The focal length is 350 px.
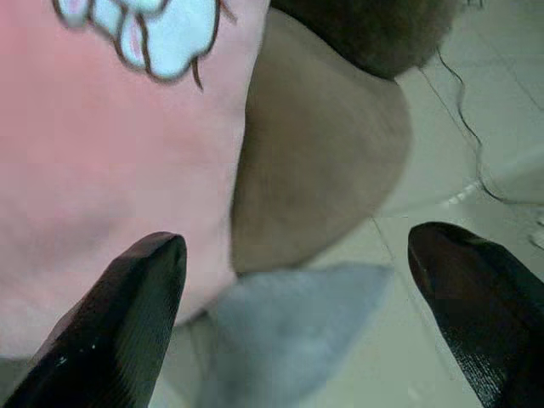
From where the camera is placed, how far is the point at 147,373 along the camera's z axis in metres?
0.075

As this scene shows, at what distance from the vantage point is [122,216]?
0.189 metres

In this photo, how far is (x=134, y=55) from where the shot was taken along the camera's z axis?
16.0 centimetres

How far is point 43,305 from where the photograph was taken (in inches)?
8.45

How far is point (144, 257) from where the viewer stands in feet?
0.257

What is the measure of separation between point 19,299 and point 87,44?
0.156 meters

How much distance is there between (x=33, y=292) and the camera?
0.205m

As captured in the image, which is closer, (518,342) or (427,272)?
(518,342)

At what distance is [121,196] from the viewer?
0.601 feet

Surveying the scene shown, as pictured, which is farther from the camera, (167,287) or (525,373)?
(167,287)

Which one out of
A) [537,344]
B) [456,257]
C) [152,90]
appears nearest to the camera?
[537,344]

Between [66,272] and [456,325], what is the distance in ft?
0.664

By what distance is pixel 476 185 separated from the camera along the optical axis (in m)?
1.022

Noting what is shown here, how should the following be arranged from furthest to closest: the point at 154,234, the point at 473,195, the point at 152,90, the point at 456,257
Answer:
the point at 473,195, the point at 152,90, the point at 154,234, the point at 456,257

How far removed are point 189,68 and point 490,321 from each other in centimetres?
16.7

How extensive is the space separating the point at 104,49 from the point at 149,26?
22mm

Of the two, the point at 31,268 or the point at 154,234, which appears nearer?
the point at 154,234

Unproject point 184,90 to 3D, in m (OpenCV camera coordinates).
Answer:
(-0.045, -0.058, 0.185)

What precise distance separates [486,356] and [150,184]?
0.549ft

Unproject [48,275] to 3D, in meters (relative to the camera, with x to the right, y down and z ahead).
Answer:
(-0.127, 0.045, 0.199)

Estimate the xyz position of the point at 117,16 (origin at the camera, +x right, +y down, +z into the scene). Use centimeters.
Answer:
(-6.5, -7.8, 14.8)

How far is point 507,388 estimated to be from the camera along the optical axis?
0.065 meters
